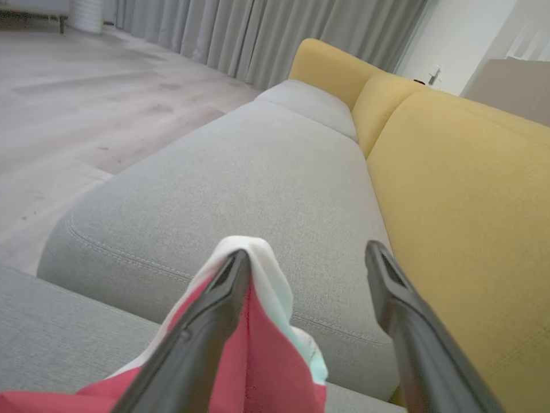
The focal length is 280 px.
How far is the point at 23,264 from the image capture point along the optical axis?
2.200 feet

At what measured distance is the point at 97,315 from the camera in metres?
0.270

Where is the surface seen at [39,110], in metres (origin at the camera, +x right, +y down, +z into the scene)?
(-0.973, -0.394, 1.278)

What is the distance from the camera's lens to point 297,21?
2.908 m

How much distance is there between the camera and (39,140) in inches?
43.34

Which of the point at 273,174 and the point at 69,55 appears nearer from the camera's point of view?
the point at 273,174

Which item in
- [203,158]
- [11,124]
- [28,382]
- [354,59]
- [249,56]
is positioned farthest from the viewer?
[249,56]

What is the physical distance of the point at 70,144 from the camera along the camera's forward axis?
1.144 metres

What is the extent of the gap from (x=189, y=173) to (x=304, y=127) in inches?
25.27

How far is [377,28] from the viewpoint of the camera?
2795 mm

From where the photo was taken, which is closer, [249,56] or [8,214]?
[8,214]

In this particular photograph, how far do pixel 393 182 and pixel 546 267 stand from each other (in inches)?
22.52

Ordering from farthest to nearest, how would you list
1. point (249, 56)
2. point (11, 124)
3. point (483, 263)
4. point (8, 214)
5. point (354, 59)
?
point (249, 56) > point (354, 59) > point (11, 124) > point (8, 214) > point (483, 263)

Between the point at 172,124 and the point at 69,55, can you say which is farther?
the point at 69,55

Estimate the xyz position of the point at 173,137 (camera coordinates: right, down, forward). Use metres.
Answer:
(-0.496, -0.337, 1.484)

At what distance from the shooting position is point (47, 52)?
1911 millimetres

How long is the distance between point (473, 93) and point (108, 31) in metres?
3.246

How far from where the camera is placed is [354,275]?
44.6cm

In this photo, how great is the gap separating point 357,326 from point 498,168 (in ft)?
1.152

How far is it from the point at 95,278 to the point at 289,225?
0.278 metres

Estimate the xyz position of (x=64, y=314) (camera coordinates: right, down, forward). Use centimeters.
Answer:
(-18.5, 9.5, 25.6)

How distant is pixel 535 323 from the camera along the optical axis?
0.279 meters

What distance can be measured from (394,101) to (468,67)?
473mm
